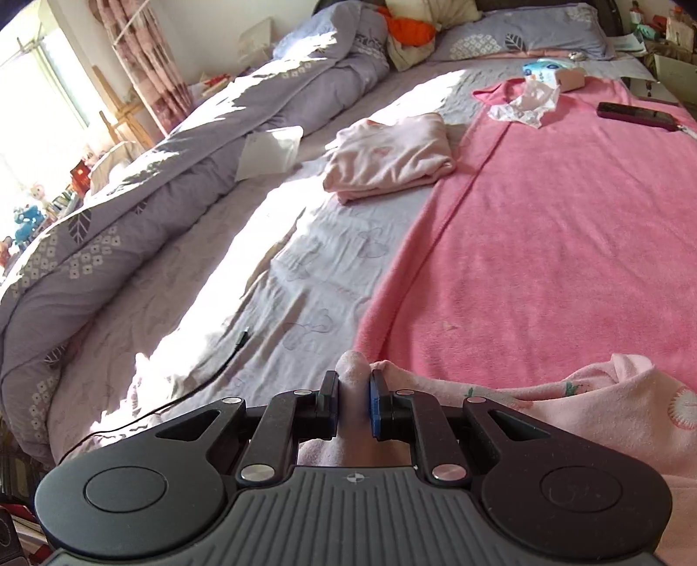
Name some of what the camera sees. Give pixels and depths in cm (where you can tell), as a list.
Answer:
- pink blanket (544, 243): 26.5 cm
- dark phone (634, 116)
- folded pale pink garment (392, 158): 43.7 cm
- lilac sheet (283, 270): 39.0 cm
- rolled lilac duvet (174, 157): 59.2 cm

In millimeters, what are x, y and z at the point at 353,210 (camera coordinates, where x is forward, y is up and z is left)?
(427, 114, 4)

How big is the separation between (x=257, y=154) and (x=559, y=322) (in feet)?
2.196

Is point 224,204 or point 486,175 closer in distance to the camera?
point 486,175

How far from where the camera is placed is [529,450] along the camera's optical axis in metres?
0.059

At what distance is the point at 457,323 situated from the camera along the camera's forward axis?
246 mm

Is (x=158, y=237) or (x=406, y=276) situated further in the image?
(x=158, y=237)

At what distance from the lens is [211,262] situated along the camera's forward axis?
48.6cm

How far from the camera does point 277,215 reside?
500mm

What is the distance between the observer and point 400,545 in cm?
3.9

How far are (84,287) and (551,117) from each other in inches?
36.44

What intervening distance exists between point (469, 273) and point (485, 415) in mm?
215

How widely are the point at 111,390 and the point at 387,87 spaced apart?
1.047 m

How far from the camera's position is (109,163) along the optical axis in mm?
1007

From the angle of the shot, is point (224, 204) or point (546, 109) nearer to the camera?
point (546, 109)

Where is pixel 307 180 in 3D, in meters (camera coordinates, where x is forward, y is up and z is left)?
(0.553, 0.206, 0.087)

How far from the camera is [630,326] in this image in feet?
0.587

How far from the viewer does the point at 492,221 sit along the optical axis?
311mm
